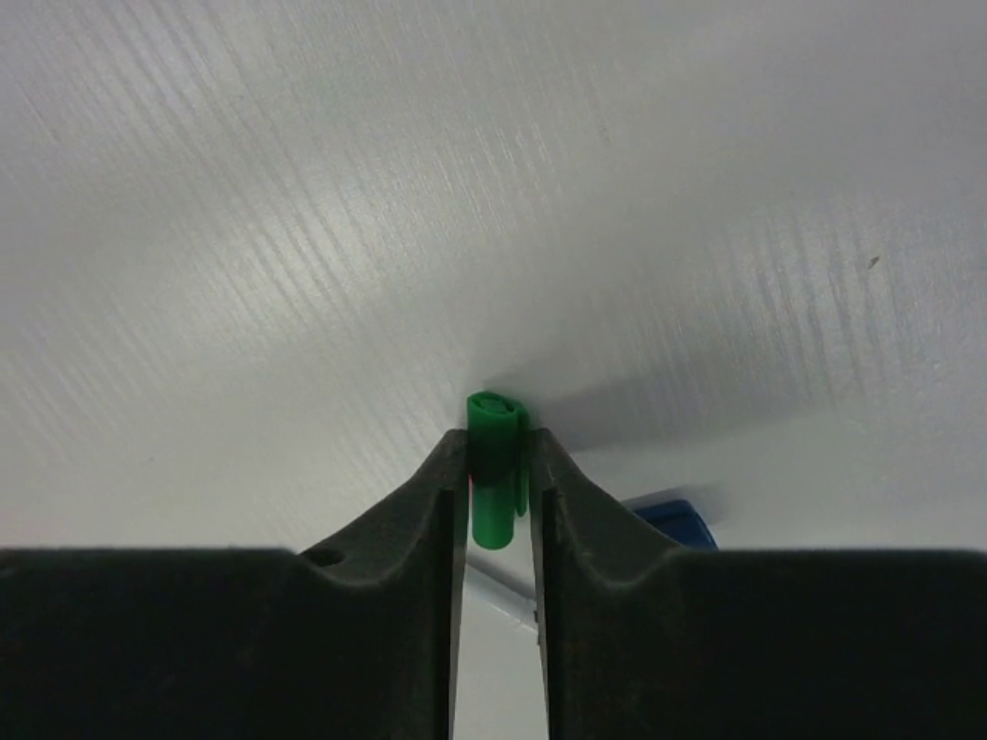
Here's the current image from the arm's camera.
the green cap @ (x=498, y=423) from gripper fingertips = 0.013 m
